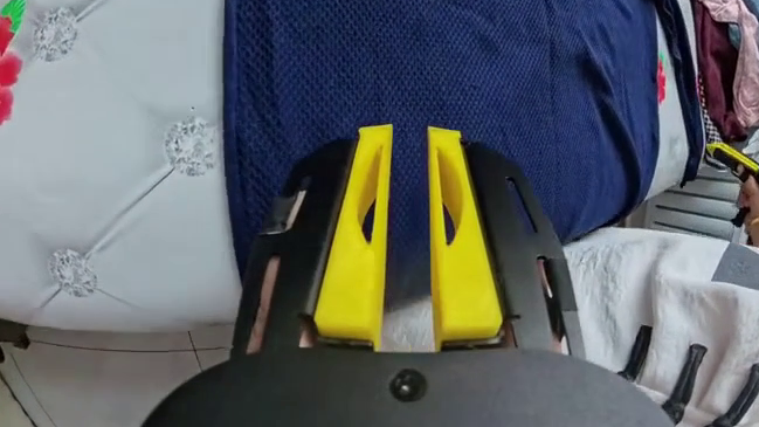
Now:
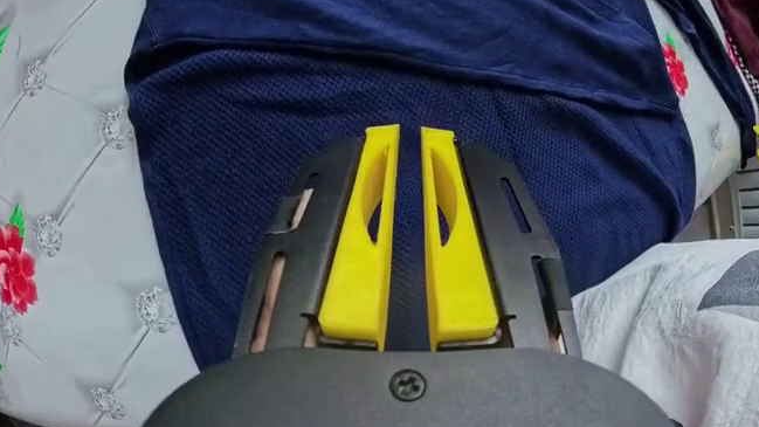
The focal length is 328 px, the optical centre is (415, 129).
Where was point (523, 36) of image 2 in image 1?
[576, 2]
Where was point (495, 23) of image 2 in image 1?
out of view
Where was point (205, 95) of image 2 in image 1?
out of view
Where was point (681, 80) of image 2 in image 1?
[661, 91]
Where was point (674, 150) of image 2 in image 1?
[646, 141]
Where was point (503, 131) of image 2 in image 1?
[550, 68]
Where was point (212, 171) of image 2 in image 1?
[313, 5]
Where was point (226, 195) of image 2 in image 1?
[321, 34]
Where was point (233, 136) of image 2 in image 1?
out of view
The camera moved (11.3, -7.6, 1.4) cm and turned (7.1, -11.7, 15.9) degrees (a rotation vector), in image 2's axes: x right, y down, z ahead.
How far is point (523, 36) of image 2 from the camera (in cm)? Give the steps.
Match in image 1: (576, 2)
Lens distortion: too large to triangulate
Depth by eye ≈ 32.1 cm
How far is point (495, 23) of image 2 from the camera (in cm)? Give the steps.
Match in image 1: out of view, so can't triangulate
Depth by eye ≈ 31.5 cm
